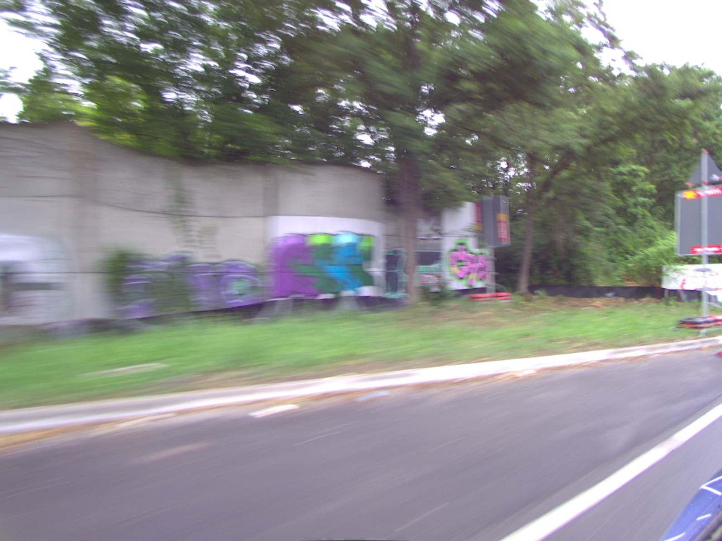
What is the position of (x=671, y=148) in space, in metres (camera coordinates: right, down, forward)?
(22.33, -8.49, 32.36)

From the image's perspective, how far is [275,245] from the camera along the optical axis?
1236 centimetres

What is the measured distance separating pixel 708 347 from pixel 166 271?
40.9 ft

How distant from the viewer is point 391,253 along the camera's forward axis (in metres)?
19.3

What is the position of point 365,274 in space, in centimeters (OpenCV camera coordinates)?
(14, 11, 1338)

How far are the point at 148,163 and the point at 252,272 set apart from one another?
3789mm

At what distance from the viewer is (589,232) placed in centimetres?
2118

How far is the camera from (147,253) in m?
11.4

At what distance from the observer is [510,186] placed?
29.5 m

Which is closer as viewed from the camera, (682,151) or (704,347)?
(704,347)

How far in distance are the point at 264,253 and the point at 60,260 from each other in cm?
485

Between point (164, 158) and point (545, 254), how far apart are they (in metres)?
17.2

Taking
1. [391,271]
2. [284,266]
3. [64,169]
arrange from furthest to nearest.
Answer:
[391,271]
[284,266]
[64,169]

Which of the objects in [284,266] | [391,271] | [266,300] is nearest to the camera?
[266,300]

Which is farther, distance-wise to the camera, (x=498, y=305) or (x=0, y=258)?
(x=498, y=305)

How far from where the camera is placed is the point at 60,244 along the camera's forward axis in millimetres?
9014

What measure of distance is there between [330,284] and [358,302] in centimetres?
101

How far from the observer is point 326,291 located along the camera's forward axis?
12535 millimetres

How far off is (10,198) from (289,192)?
617 centimetres

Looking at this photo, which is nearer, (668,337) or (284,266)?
(668,337)

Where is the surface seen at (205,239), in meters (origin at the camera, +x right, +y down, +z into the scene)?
(-4.30, -0.84, 12.34)

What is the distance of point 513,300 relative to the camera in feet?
49.4

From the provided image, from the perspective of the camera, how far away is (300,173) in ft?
40.4
